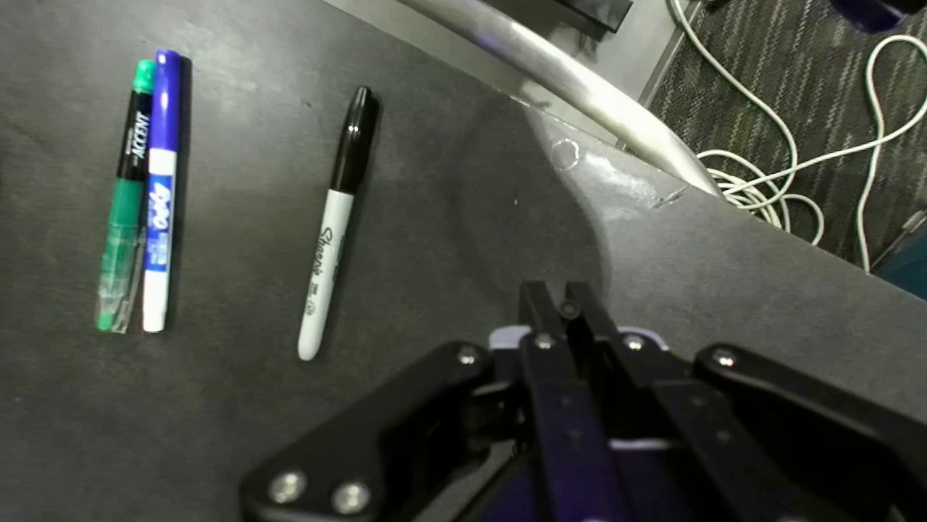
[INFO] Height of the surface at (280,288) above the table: 0 mm.
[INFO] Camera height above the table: 264 mm.
